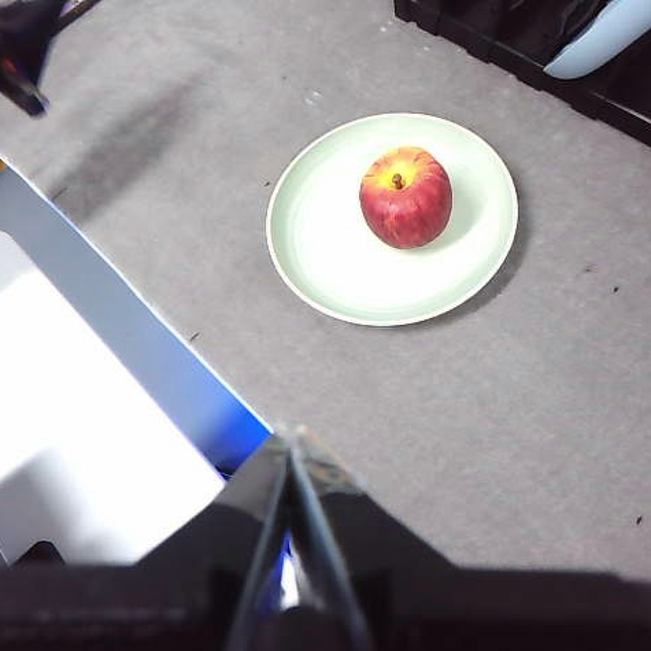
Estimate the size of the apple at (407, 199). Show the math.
True size: about 7.3 cm
Edges: (372, 164), (440, 232)
Size in the image = sqrt((440 - 372)^2 + (232 - 164)^2) = 96 px
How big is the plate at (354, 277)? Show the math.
True size: about 20.1 cm
Edges: (267, 219), (516, 219)
Size in the image = 516 - 267 = 249 px
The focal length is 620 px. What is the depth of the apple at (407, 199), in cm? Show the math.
Depth = focal length * true size / size in the image = 620 * 7.3 / 96 = 47.1 cm
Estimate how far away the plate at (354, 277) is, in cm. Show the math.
Depth = focal length * true size / size in the image = 620 * 20.1 / 249 = 50.0 cm
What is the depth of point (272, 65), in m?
0.62
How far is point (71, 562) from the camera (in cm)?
45.7
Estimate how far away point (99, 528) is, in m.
0.46
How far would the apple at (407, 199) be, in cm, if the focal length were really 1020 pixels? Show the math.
Depth = focal length * true size / size in the image = 1020 * 7.3 / 96 = 77.6 cm
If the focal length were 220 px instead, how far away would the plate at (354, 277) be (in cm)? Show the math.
Depth = focal length * true size / size in the image = 220 * 20.1 / 249 = 17.8 cm
